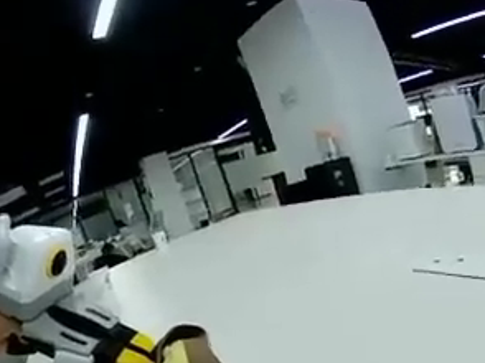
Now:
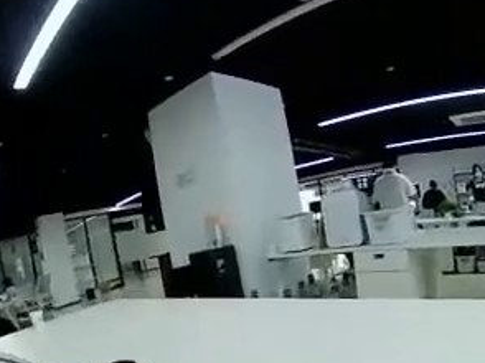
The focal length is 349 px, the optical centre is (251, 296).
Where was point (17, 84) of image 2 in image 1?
[96, 34]
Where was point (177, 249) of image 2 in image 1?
[291, 167]
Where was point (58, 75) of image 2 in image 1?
[136, 18]
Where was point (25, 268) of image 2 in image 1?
[135, 209]
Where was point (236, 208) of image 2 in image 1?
[346, 120]
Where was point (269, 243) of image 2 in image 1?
[384, 153]
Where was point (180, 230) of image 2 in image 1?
[292, 147]
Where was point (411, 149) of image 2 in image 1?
out of view
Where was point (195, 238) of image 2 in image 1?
[308, 153]
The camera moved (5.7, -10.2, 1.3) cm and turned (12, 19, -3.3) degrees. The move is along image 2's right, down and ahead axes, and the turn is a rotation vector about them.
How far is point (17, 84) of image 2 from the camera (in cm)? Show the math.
Same point in image 1: (96, 34)
Lens distortion: too large to triangulate
Depth ≈ 180.5 cm
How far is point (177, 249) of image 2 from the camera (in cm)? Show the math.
Same point in image 1: (291, 167)
Lens distortion: too large to triangulate
Depth ≈ 310.8 cm
